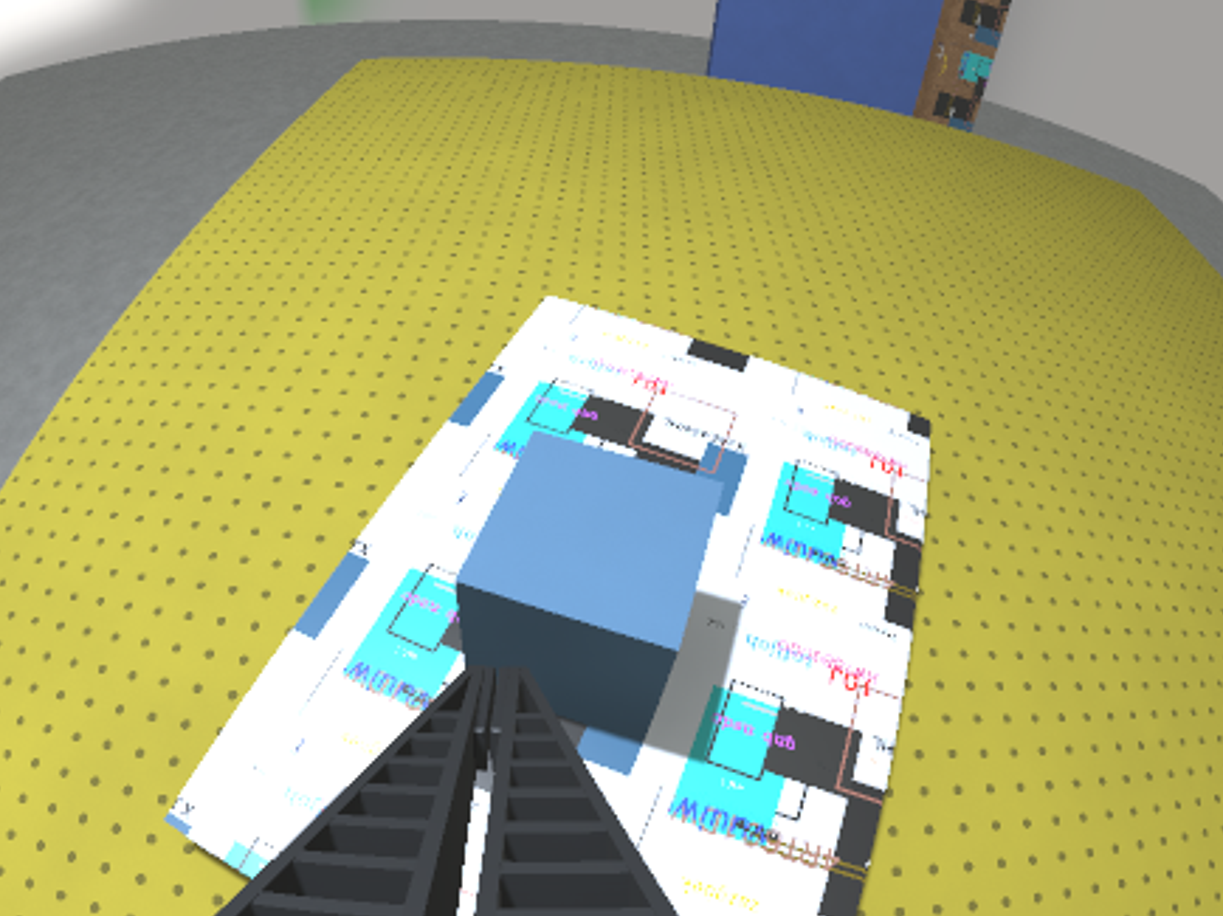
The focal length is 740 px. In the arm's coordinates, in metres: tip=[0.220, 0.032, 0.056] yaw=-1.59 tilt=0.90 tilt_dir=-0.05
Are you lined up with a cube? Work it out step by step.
Cube: at (587, 579)
Where the gripper would land if it went straight down: (501, 744)
Error right in the image ≈ 0.018 m
Error up in the image ≈ 0.017 m
Image right, in the arm's axes = (cos(yaw), sin(yaw)) = (cos(-1.59), sin(-1.59)) = (-0.019, -1.000)
Image up, in the arm's axes = (-sin(yaw), cos(yaw)) = (1.000, -0.019)
Move = error right · image right + error up · image up = 0.018 · (-0.019, -1.000) + 0.017 · (1.000, -0.019) = (0.017, -0.018) m
Target = tip + move = (0.220, 0.032) + (0.017, -0.018) = (0.237, 0.014) m
Distance to move = √(0.017² + (-0.018)²) = 0.025 m
Lined up (within 0.02 m)? 0.025 ≥ 0.02, so no
